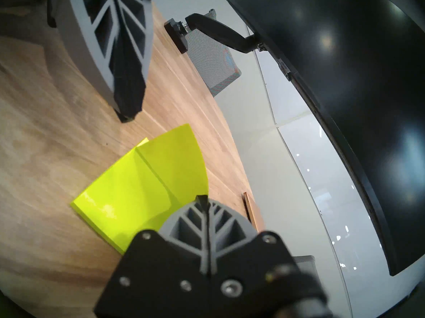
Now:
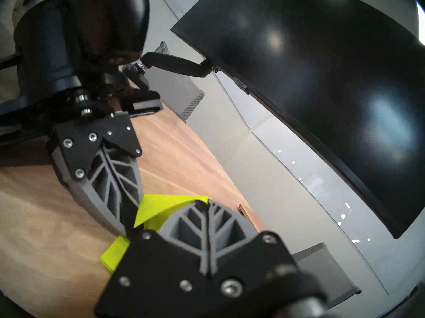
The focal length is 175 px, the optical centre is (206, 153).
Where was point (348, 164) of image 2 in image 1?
[371, 184]
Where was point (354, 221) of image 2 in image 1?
[347, 246]
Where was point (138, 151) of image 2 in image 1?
moved
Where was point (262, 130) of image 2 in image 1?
[287, 129]
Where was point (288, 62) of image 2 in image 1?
[340, 59]
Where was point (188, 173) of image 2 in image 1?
[203, 145]
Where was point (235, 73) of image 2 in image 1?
[281, 54]
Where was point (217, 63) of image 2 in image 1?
[265, 41]
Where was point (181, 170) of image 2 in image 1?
[196, 140]
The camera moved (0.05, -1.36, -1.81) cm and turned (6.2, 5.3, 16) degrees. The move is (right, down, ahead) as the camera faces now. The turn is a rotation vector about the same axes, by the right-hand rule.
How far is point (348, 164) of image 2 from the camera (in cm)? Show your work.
Match in image 1: (371, 184)
Lens distortion: too large to triangulate
Estimated depth ≈ 24.9 cm
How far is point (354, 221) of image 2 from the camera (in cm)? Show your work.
Match in image 1: (347, 246)
Lens distortion: too large to triangulate
Estimated depth ≈ 179.8 cm
